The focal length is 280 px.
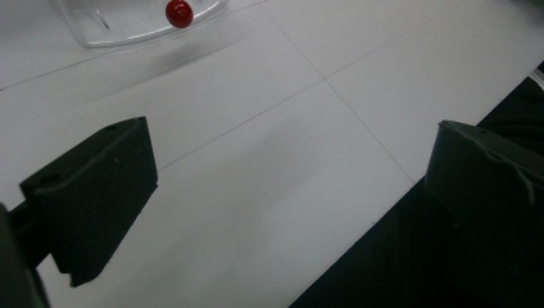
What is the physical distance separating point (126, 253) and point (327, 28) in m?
0.235

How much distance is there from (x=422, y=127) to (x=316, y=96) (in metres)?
0.096

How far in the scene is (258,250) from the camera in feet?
0.532

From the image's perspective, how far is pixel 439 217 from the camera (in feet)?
0.656

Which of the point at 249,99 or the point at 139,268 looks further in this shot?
the point at 249,99

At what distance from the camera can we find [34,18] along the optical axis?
7.40 inches

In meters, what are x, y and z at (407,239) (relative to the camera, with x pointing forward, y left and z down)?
(0.189, -0.092, 0.058)

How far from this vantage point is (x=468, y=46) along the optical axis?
0.291 m

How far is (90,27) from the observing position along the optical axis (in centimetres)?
19.5

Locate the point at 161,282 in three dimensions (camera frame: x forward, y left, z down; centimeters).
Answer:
(14.4, 5.8, 6.7)

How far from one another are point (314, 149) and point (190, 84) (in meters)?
0.099

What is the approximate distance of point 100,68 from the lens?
7.27 inches

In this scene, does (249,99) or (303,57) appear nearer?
(249,99)

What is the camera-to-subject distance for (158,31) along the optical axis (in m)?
0.208

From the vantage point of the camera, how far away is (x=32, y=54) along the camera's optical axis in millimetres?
177

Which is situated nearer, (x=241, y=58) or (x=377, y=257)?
(x=377, y=257)

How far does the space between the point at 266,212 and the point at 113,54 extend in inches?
5.92

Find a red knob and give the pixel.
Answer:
(178, 13)
